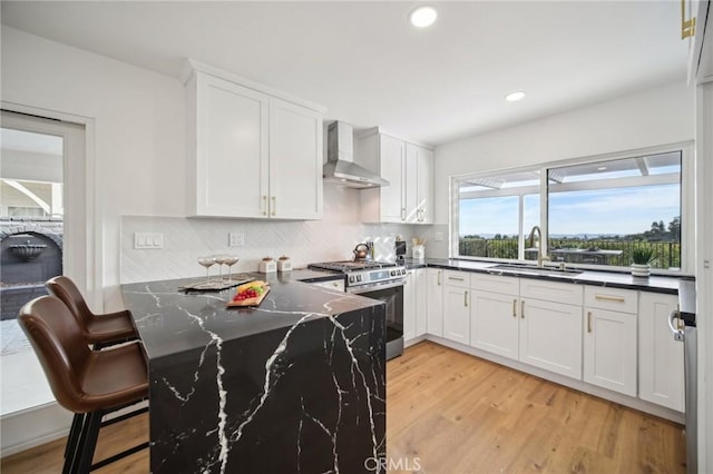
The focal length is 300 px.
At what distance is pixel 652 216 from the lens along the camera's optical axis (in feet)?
7.97

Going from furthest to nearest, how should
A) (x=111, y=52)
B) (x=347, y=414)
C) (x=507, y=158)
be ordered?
(x=507, y=158) → (x=111, y=52) → (x=347, y=414)

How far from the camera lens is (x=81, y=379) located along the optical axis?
1012mm

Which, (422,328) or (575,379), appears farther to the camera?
(422,328)

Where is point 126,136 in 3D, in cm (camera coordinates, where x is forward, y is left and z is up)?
(202, 157, 69)

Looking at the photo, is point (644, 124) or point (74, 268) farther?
point (644, 124)

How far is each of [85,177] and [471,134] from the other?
3537 mm

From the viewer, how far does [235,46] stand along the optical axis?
1.83 meters

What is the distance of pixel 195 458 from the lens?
854 mm

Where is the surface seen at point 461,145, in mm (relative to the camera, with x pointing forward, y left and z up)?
(3605, -1286, 1123)

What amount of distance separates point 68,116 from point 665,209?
14.2 ft

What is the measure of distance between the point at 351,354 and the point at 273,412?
1.19 ft

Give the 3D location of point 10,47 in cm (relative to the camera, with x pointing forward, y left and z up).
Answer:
(166, 195, 107)

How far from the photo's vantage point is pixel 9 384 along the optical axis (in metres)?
1.76

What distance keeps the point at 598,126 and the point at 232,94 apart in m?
3.07

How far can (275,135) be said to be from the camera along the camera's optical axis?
2.41m

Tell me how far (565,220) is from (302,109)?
273 cm

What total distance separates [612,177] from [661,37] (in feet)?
4.03

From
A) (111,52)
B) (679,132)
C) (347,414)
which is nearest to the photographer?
(347,414)

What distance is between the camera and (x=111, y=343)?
152cm

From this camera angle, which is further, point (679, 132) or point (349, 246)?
point (349, 246)

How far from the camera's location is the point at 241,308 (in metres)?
1.29

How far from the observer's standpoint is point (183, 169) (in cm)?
222
